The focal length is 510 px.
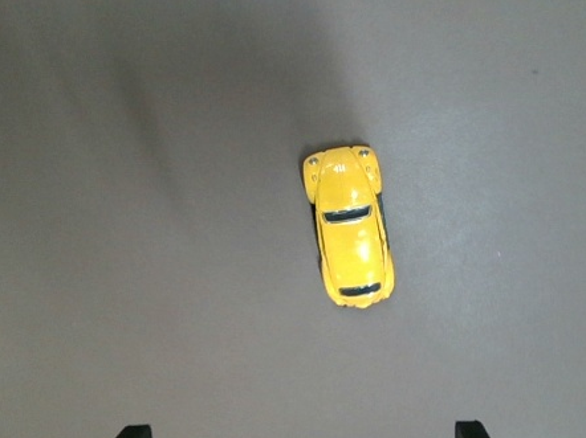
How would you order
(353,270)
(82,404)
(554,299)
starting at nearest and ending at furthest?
(353,270) < (554,299) < (82,404)

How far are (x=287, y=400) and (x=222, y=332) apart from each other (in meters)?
0.068

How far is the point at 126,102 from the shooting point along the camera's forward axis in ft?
1.069

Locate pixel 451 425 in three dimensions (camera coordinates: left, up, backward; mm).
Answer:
(-114, -149, -352)

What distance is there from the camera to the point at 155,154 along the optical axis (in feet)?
1.087

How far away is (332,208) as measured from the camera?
297mm

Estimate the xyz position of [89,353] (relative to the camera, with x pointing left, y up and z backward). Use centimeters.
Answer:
(14.1, -9.5, -36.7)

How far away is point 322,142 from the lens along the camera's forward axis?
0.319 m

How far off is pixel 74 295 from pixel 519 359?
306 mm

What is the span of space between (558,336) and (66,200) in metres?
0.338

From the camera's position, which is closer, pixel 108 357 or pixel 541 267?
pixel 541 267

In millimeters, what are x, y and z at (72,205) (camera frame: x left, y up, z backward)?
(141, 8, -344)

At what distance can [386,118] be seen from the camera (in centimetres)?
31.2

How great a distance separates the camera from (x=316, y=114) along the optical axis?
12.44 inches

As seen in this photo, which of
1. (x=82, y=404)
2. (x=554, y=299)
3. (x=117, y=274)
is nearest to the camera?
(x=554, y=299)

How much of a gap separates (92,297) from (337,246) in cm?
17.5

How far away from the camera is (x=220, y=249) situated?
0.341 metres

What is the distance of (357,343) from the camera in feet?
1.134

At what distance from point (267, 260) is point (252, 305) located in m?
0.034

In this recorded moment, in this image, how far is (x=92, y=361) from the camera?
368mm

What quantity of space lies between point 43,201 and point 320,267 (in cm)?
18.4

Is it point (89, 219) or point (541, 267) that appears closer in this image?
point (541, 267)

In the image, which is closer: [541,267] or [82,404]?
[541,267]
